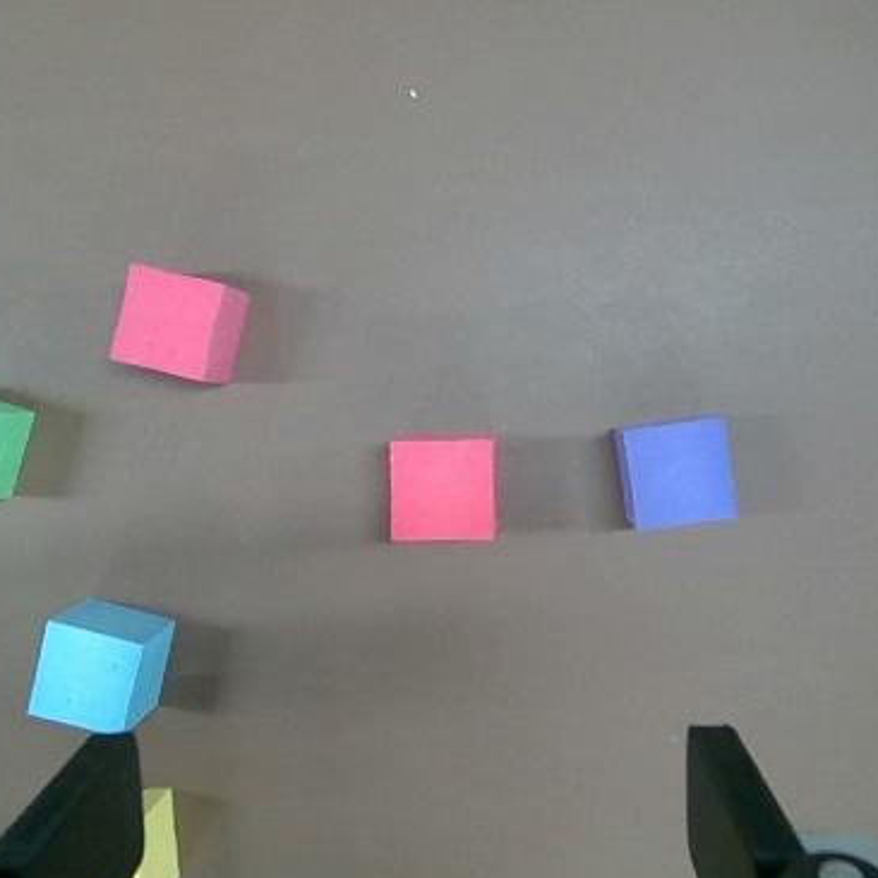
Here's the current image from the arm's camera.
Edge to edge, the bright pink-red block @ column 178, row 320 spans 2.8 in.
The physical width of the light blue block @ column 104, row 653 comes out to 2.9 in.
